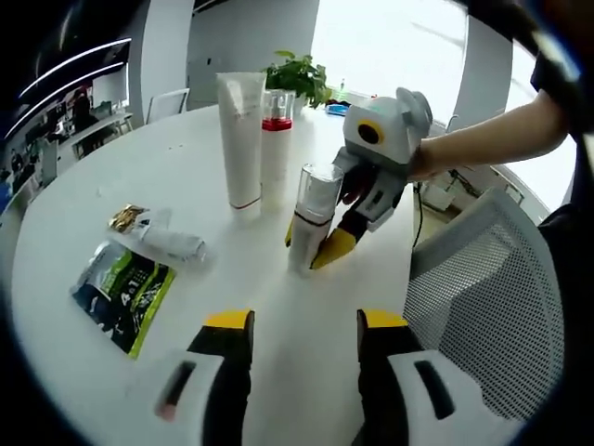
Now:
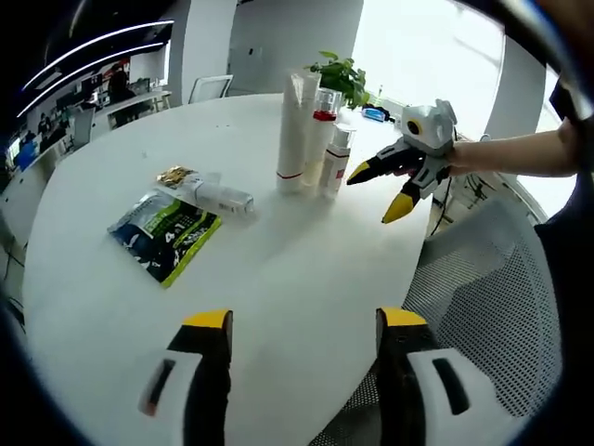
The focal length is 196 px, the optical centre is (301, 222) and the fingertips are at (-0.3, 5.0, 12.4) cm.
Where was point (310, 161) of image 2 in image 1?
[266, 181]
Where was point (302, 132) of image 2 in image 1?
[251, 149]
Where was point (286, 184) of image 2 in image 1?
[242, 214]
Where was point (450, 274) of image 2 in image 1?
[447, 282]
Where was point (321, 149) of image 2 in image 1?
[277, 165]
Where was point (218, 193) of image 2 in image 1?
[166, 240]
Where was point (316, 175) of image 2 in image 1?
[275, 196]
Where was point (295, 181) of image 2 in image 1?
[252, 209]
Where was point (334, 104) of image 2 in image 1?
[288, 108]
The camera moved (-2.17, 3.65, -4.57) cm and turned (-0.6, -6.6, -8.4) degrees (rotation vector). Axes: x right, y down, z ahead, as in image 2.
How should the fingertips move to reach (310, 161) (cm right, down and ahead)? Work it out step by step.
Match in image 1: (266, 181)
Lens distortion: too large to triangulate
Estimated depth ≈ 30.3 cm
Right of the camera ≈ 1.5 cm
Down from the camera ≈ -9.7 cm
Offset = (right, down, depth) - fingertips = (1.5, -9.7, 30.3) - (-0.3, 5.0, 12.4) = (1.8, -14.7, 17.9) cm
If I closed now, would that point be between the fingertips? no
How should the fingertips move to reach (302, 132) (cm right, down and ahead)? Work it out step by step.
Match in image 1: (251, 149)
Lens distortion: too large to triangulate
Estimated depth ≈ 24.6 cm
Right of the camera ≈ 0.1 cm
Down from the camera ≈ -12.1 cm
Offset = (right, down, depth) - fingertips = (0.1, -12.1, 24.6) - (-0.3, 5.0, 12.4) = (0.4, -17.1, 12.2) cm
If I closed now, would that point be between the fingertips? no
